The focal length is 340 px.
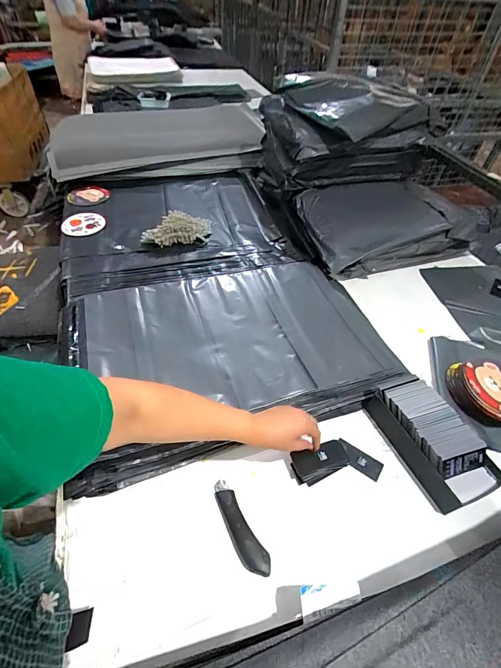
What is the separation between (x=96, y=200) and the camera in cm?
112.7

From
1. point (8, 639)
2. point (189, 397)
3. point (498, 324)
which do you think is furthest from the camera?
point (498, 324)

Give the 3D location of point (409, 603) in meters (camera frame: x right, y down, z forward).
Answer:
(0.180, 0.305, 0.384)

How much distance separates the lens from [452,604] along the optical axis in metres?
0.386

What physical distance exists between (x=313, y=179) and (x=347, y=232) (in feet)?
0.814

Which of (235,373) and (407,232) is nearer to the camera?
(235,373)

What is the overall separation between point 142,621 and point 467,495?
0.512 meters

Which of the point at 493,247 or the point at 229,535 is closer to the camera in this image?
the point at 229,535

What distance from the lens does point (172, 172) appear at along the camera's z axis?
1.278m

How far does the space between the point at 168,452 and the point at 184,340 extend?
246 millimetres

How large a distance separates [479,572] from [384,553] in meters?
0.143

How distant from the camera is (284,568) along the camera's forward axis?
500mm

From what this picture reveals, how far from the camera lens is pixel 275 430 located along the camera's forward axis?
51.2 centimetres

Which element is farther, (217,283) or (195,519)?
(217,283)

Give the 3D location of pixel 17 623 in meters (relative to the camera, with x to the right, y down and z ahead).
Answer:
(-0.147, 0.183, 0.214)

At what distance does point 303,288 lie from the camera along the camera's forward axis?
881mm

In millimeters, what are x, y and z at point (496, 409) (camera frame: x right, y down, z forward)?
(459, 141, 634)

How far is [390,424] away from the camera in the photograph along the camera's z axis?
24.59 inches

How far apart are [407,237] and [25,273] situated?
123.8 centimetres

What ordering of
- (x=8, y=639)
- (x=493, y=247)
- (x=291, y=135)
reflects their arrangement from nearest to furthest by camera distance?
(x=8, y=639)
(x=291, y=135)
(x=493, y=247)

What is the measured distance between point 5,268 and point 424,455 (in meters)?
1.385

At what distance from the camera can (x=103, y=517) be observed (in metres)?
0.532

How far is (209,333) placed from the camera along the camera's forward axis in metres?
0.759
